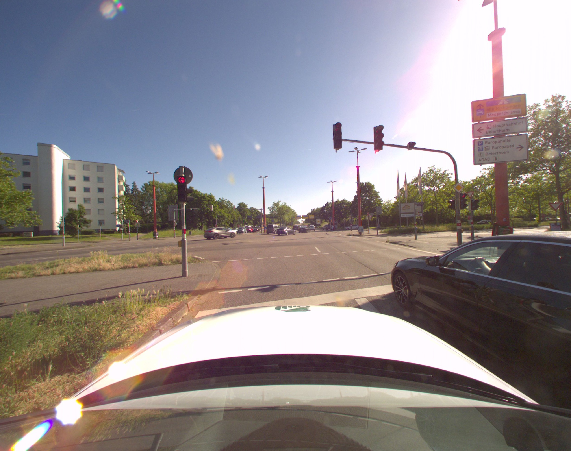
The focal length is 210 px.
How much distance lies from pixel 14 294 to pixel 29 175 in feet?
230

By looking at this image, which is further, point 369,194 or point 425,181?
point 369,194

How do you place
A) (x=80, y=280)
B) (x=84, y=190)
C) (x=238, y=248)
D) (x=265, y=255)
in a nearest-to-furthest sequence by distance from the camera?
(x=80, y=280) < (x=265, y=255) < (x=238, y=248) < (x=84, y=190)

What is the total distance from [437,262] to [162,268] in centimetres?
901

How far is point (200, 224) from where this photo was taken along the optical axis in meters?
65.2

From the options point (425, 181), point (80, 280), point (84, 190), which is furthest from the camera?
point (84, 190)

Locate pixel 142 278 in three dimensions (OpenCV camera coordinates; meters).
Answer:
(-4.53, 1.67, 6.58)

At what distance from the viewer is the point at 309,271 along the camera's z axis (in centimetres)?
728

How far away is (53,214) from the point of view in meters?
48.1

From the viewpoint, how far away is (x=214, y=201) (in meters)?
68.6

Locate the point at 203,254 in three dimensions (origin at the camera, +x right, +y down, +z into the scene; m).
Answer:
(-4.94, 1.73, 12.29)

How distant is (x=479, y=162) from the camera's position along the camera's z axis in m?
9.67

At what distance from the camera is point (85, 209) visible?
177 ft

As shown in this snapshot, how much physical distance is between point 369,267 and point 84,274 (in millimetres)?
10406

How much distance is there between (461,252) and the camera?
2802 millimetres

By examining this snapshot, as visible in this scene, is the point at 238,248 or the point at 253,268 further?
the point at 238,248

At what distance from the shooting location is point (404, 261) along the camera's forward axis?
406 cm

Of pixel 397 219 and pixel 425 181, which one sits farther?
pixel 397 219

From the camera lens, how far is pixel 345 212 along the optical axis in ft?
239

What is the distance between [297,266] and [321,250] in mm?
5315

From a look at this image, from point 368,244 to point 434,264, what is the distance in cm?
1397

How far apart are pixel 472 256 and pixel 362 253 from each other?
8.78 metres

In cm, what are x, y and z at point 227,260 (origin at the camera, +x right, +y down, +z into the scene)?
(-293, 169, 1010)
